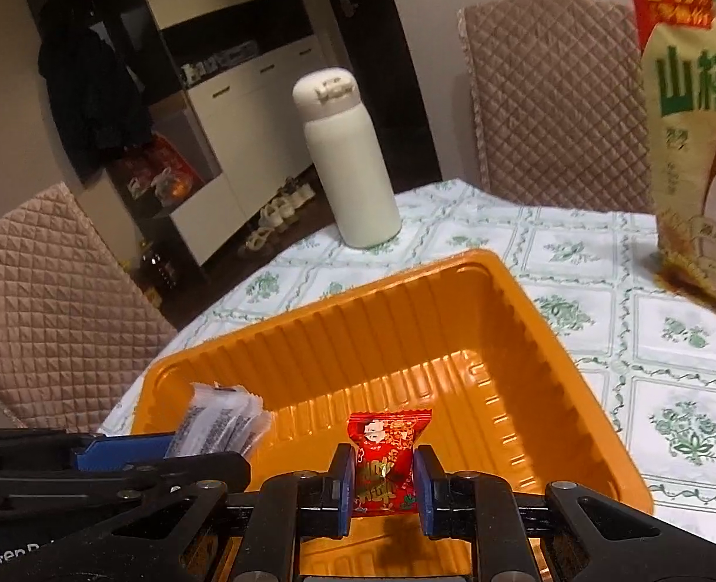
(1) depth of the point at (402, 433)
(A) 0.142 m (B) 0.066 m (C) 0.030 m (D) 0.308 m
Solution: A
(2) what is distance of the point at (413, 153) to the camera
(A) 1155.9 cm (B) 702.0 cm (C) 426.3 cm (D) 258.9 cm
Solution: D
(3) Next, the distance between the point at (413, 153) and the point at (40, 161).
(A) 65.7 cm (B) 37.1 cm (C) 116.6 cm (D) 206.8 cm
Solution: D
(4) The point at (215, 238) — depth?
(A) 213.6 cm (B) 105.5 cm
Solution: A
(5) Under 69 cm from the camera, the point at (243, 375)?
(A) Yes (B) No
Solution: A
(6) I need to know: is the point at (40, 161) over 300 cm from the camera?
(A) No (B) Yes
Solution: A
